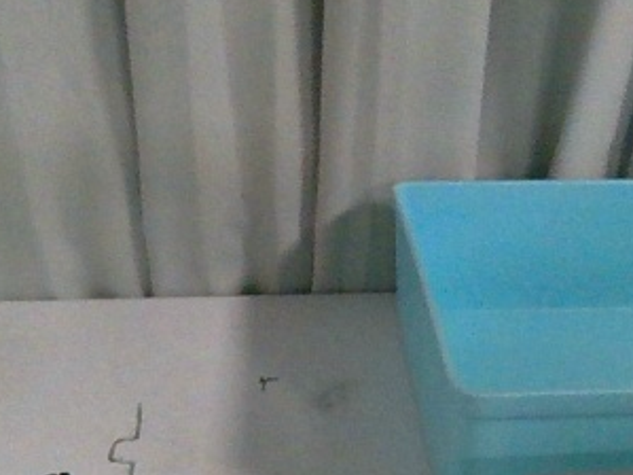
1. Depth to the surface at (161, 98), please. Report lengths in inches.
21.6
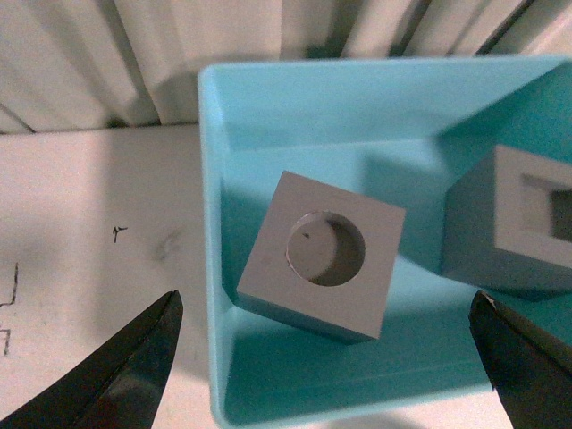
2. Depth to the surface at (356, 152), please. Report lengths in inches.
14.3
